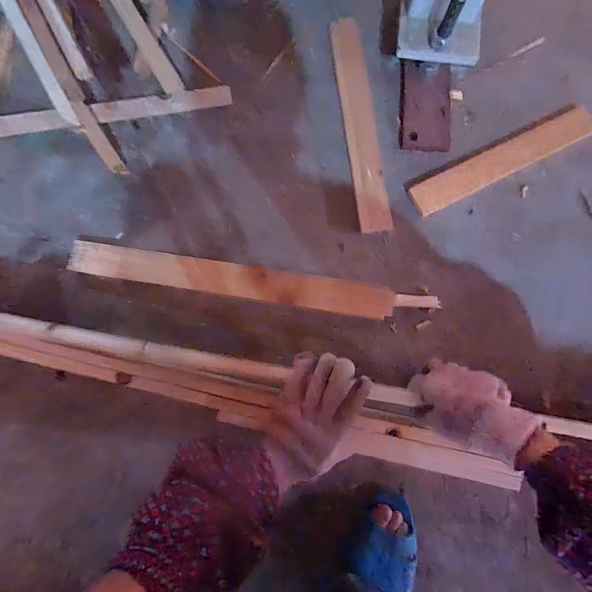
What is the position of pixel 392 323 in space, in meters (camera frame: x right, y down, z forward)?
(0.144, 0.039, 0.491)

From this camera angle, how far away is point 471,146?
50.2 centimetres

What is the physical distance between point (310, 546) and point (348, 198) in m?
0.490

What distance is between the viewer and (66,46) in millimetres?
402

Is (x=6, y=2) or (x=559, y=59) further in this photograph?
(x=559, y=59)

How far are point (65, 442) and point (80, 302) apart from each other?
210mm

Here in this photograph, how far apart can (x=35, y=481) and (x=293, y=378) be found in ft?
1.413

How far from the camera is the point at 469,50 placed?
18.25 inches

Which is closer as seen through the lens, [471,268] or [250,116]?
[471,268]

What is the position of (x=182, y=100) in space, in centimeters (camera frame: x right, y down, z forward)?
(-18.2, -31.7, 53.0)

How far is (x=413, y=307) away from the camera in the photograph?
48.9 centimetres

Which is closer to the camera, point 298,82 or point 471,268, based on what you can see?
point 471,268

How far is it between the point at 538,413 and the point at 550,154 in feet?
1.294

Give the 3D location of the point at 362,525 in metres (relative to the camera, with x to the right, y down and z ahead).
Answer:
(0.090, 0.308, 0.464)

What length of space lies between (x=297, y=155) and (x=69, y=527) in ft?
2.115

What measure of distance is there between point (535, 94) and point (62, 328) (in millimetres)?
782

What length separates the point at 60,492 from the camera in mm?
520

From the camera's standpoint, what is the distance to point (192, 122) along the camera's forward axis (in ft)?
1.773

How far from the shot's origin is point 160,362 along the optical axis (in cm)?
47.7

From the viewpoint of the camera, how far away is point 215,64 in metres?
0.550

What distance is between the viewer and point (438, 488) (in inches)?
18.72
